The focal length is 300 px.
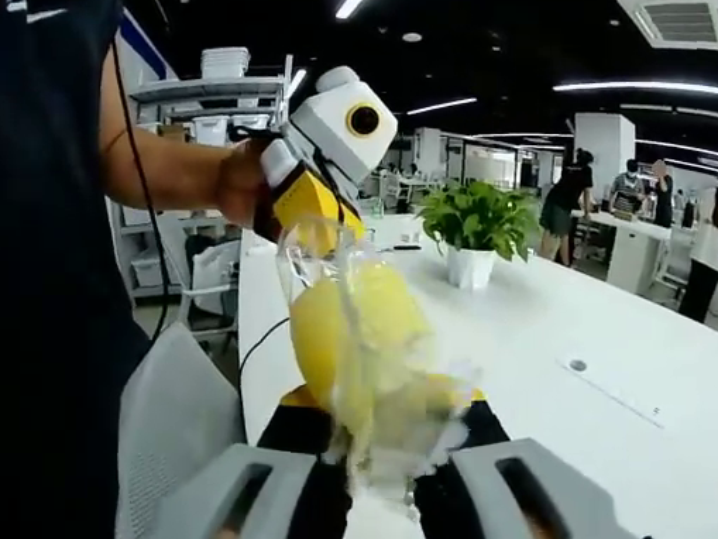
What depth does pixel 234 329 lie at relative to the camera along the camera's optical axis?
131.2 cm

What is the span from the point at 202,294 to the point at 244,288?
0.514 metres

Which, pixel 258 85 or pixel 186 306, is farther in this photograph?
pixel 258 85

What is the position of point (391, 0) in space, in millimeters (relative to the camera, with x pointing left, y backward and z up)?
(-257, -2029, 2652)

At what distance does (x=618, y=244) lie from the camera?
83.47 inches

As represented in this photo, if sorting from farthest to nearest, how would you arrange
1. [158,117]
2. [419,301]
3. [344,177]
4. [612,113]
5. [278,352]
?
[612,113] → [158,117] → [419,301] → [278,352] → [344,177]

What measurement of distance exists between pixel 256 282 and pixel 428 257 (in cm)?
64.2

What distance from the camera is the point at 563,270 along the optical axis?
95.7cm

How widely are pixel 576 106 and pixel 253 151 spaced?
6.221 m

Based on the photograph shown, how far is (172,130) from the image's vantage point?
5.820 ft

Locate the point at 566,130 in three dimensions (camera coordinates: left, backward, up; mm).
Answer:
(-4011, -4263, 2653)

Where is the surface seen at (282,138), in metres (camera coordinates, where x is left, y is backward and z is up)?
(0.050, -0.174, 0.083)

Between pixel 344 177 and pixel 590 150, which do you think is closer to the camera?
pixel 344 177

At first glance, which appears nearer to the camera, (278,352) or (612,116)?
(278,352)

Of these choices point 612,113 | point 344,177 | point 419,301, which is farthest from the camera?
point 612,113

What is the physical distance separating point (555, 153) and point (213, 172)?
6.237 m

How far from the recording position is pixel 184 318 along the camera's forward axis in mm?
1298

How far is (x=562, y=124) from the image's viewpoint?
14.056ft

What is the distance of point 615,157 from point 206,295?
598.1cm

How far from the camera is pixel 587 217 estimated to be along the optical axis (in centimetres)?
246.9

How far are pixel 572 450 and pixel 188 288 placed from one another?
150.2cm

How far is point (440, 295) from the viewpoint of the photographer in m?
0.817

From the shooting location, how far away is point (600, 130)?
141.75 inches
